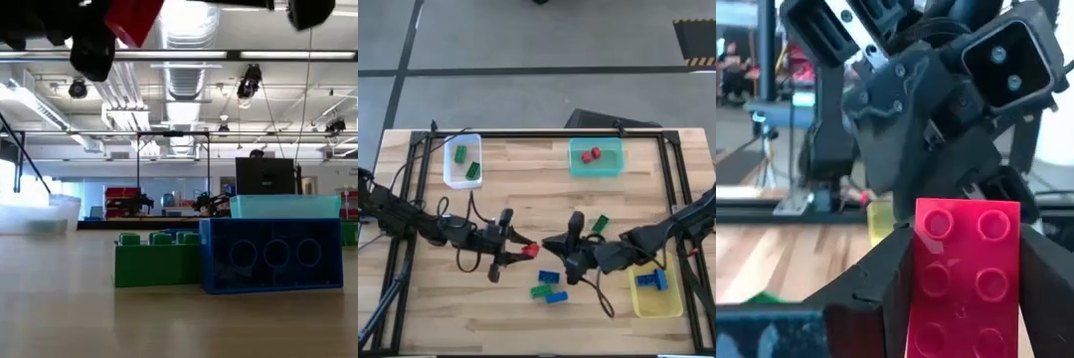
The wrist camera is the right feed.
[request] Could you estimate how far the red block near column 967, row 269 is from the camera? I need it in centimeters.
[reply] The camera is 9.5 centimeters from the red block near column 967, row 269.
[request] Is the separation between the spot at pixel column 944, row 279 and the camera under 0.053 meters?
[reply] no
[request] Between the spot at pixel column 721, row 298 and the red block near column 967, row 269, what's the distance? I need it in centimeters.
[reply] They're about 39.8 centimeters apart.
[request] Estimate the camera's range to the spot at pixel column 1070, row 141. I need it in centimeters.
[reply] Estimated at 362.9 centimeters.
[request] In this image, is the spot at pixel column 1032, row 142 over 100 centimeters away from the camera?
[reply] no
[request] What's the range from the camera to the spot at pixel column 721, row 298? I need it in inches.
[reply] It's 15.9 inches away.
